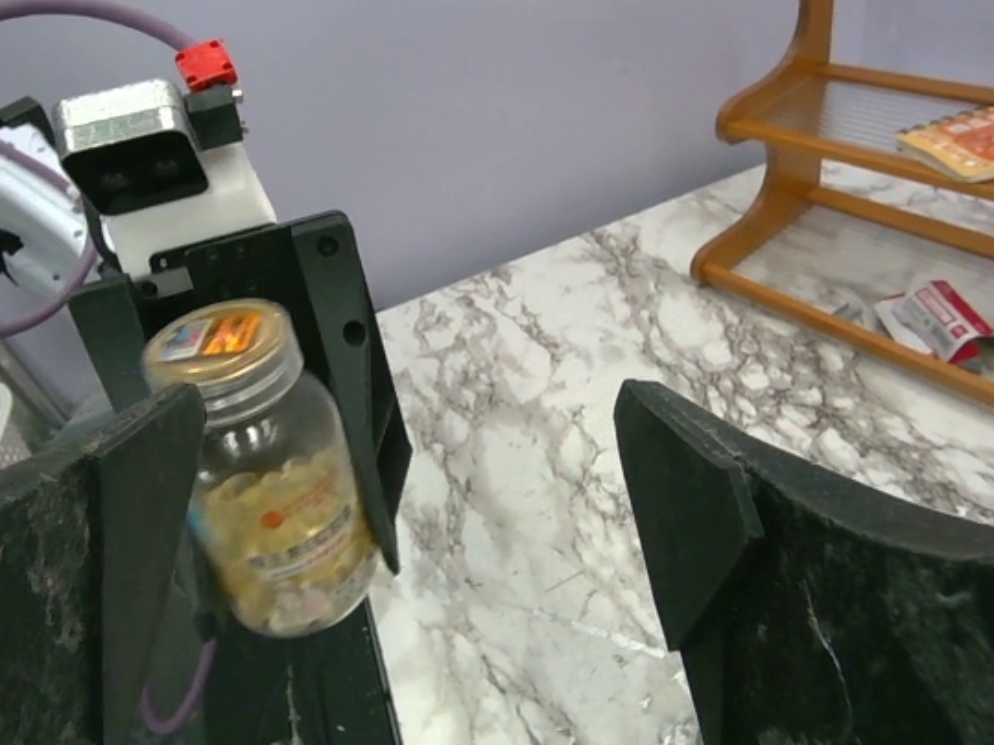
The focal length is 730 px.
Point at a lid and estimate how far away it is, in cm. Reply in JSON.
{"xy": [236, 349], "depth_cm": 18.5}
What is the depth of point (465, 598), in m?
0.519
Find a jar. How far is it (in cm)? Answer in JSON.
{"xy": [277, 513], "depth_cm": 19.4}
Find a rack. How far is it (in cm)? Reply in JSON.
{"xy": [817, 109], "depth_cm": 62.7}
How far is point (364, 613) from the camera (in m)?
0.530
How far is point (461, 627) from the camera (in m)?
0.502
